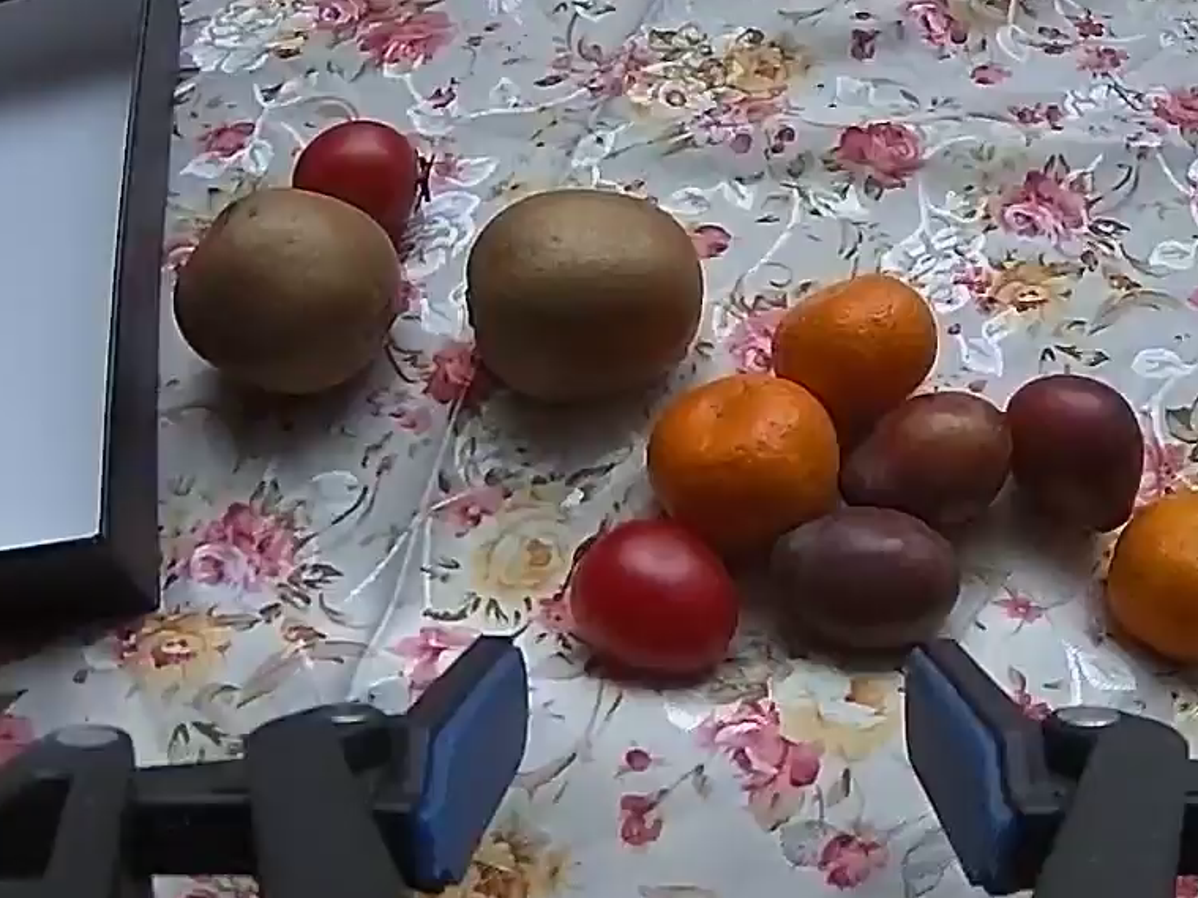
To bring the red tomato at pixel (649, 595) over to the mandarin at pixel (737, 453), does the robot need to move it down or up in the image?
[A] up
[B] down
[A] up
The red tomato at pixel (649, 595) narrower than 4.9 centimeters?
[A] No
[B] Yes
[B] Yes
Is the width of the mandarin over 2 centimeters?
[A] No
[B] Yes
[B] Yes
